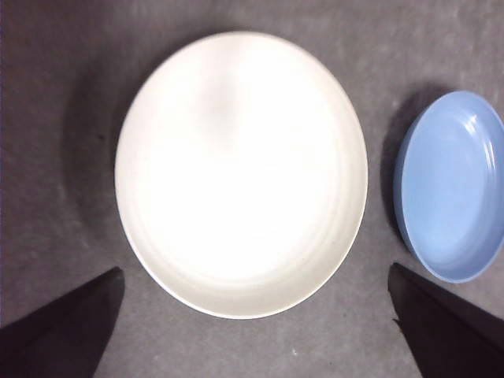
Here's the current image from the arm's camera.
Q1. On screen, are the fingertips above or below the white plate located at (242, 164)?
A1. below

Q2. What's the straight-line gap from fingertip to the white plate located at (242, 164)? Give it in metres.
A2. ~0.164 m

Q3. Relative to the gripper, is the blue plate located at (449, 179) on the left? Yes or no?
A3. no

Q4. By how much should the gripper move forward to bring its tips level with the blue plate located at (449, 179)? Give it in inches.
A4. ~10.4 in

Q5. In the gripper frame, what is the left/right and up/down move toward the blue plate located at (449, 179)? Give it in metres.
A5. right: 0.207 m, down: 0.055 m

